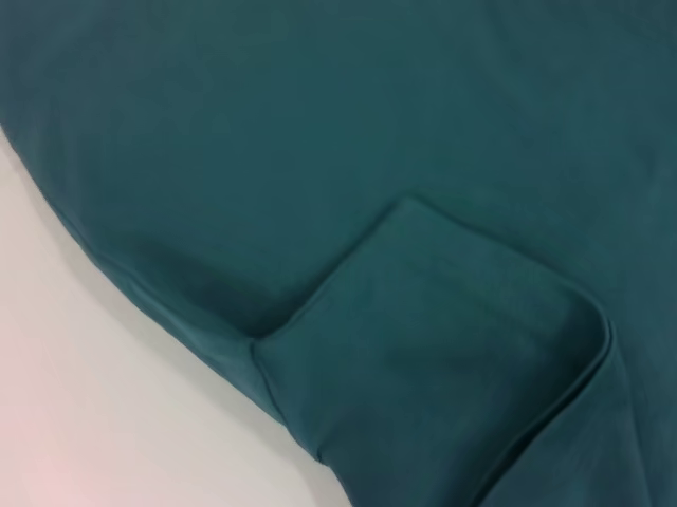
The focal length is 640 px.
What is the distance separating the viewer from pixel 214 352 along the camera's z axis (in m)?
0.23

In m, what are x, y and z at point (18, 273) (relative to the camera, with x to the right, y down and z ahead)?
(-0.133, 0.007, 0.276)

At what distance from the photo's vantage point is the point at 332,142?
0.25m

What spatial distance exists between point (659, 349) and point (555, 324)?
0.105 feet

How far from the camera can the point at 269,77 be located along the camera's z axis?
26.9 cm

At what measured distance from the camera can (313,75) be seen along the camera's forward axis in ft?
0.87

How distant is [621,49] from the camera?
0.24m

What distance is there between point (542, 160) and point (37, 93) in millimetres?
220

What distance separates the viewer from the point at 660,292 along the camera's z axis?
0.21 meters

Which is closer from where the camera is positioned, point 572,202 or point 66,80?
point 572,202

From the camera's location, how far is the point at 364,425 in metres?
0.22

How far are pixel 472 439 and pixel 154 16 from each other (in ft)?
0.73

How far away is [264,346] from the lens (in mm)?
229

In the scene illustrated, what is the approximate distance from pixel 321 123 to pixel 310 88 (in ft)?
0.06

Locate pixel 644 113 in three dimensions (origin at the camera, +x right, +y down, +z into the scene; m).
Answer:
(0.111, -0.051, 0.230)

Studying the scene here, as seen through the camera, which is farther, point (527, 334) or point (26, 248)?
point (26, 248)

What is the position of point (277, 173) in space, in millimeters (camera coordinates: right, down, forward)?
(-21, -33, 255)

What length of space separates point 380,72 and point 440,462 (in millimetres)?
150

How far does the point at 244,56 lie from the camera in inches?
10.80

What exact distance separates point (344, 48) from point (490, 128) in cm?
7.0
